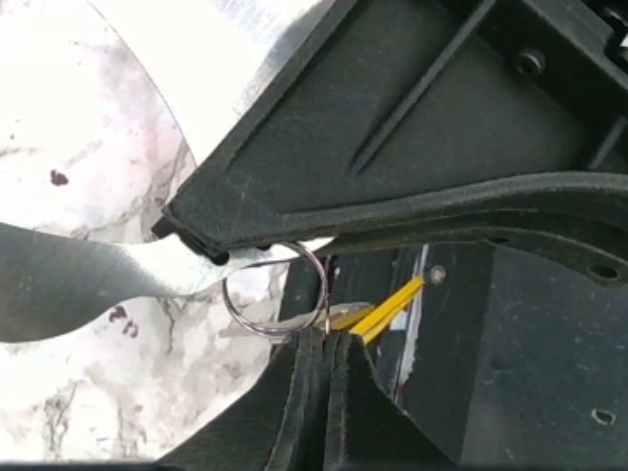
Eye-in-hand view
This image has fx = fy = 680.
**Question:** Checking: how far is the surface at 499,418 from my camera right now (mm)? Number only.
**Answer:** 481

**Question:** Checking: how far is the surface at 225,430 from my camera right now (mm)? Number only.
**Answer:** 88

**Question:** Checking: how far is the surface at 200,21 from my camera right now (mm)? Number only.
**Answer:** 143

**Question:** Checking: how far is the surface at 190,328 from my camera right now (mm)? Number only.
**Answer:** 395

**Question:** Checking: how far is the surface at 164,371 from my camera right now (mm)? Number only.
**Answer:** 388

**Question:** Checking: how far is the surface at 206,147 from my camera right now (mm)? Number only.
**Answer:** 141

